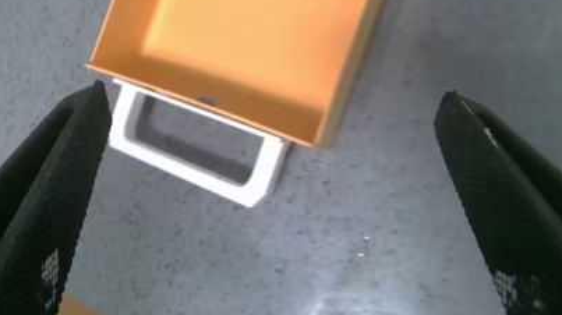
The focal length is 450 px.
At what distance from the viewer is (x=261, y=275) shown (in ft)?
1.196

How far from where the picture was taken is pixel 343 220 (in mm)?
351

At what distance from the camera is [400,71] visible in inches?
13.66

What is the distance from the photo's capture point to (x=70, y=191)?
0.305 feet

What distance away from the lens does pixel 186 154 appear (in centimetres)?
38.7

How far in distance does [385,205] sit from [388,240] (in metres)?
0.025

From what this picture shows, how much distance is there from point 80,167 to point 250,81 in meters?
0.284

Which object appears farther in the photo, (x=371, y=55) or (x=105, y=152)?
(x=105, y=152)

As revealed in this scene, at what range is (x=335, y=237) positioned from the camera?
352 millimetres

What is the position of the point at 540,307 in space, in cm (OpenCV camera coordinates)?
(4.7, 2.7, 9.0)

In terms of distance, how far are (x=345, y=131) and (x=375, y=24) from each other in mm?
87

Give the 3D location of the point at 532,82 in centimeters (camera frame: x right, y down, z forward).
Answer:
(17.3, -5.2, 32.5)

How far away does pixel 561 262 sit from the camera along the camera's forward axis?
8.3cm

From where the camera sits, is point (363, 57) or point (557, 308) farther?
point (363, 57)

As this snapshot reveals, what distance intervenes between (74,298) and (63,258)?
0.364m

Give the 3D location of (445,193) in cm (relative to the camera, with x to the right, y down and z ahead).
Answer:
(11.6, 2.4, 33.5)

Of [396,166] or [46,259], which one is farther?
[396,166]

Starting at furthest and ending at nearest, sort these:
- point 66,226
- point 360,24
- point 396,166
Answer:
1. point 396,166
2. point 360,24
3. point 66,226

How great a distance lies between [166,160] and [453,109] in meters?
0.270

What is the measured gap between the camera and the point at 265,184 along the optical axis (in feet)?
1.083

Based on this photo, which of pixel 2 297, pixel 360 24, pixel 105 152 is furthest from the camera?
pixel 105 152

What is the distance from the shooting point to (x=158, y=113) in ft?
1.300

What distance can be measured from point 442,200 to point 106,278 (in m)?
0.288
